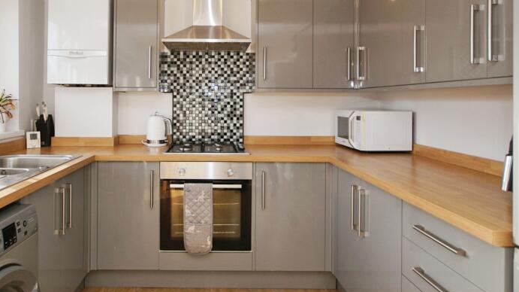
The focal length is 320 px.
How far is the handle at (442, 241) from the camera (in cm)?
109.0
